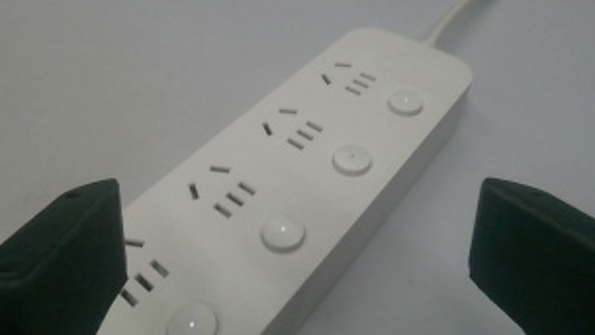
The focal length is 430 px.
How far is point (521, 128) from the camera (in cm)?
21.5
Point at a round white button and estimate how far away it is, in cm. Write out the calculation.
Location: (192, 322)
Endpoints: (167, 328), (216, 328)
Size in the image = 216 − 167 = 49 px
Actual size ≈ 1.4 cm
Distance = focal length × actual size ÷ size in the image = 430 × 1.4 ÷ 49 = 12.3 cm
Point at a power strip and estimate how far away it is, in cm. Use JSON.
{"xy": [251, 226], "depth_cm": 14.7}
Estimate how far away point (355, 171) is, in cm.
15.8
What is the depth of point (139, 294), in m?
0.132
